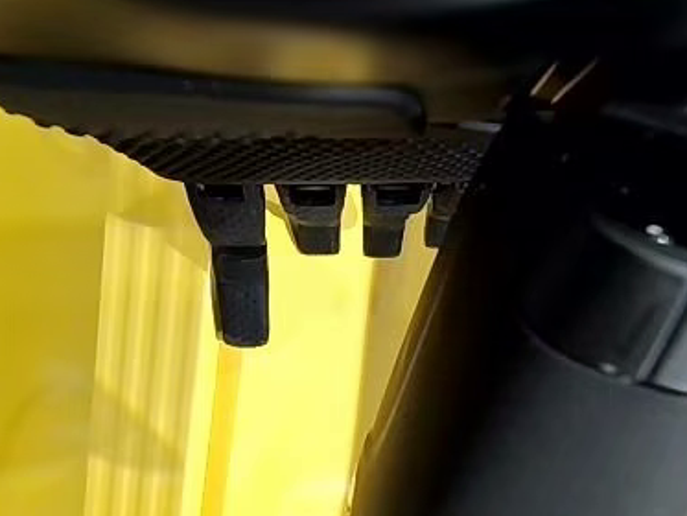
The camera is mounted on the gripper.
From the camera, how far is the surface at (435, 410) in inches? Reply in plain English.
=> Close to 3.2 inches.
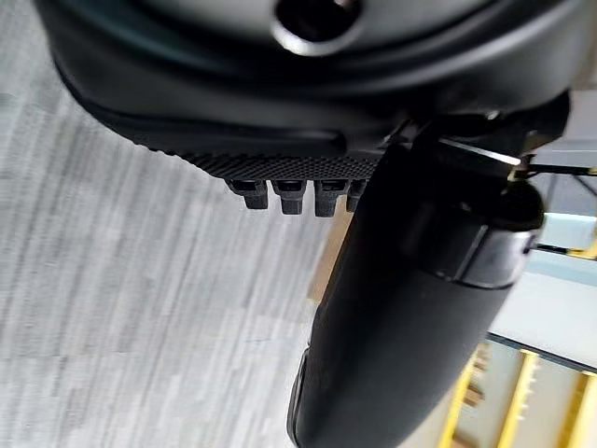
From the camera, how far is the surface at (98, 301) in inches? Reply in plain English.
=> Close to 25.4 inches.
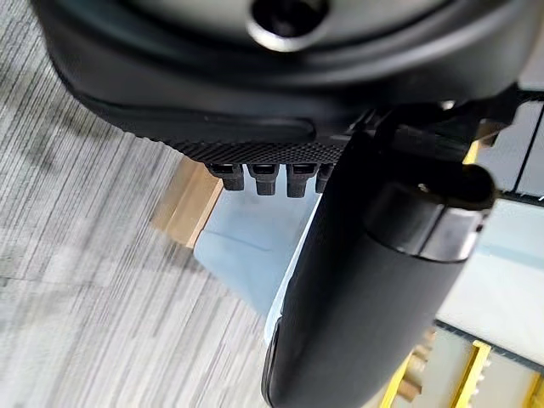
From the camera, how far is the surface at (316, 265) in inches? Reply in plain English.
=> Close to 3.3 inches.
